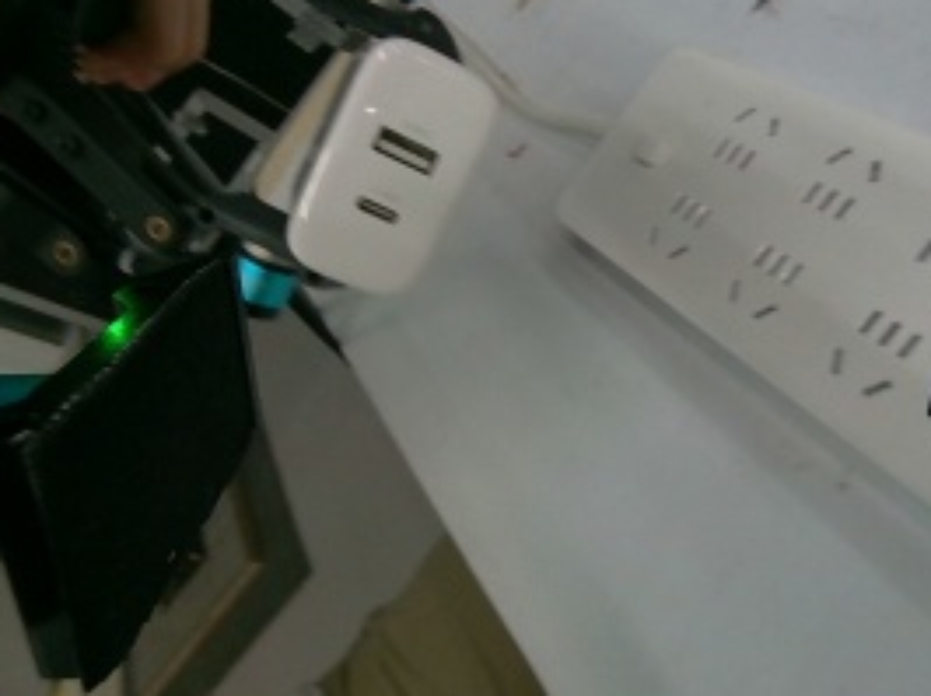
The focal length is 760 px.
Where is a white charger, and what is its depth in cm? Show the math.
Location: (407, 124)
Opposite edges: (331, 278), (438, 54)
Span in pixels = sqrt((438 - 331)^2 + (278 - 54)^2) = 248 px
True span: about 4.9 cm
Distance = focal length * true span / span in pixels = 760 * 4.9 / 248 = 15.0 cm
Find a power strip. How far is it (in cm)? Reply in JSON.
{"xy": [782, 211], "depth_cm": 24.3}
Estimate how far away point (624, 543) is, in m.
0.265
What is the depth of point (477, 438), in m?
0.331
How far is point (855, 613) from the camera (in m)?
0.210
